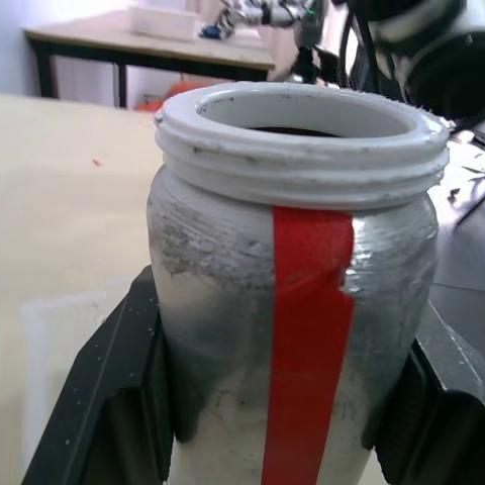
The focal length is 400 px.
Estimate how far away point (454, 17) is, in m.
0.230
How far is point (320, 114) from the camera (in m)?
0.072
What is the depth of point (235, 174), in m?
0.053
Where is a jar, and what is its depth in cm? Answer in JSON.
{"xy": [296, 302], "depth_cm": 5.4}
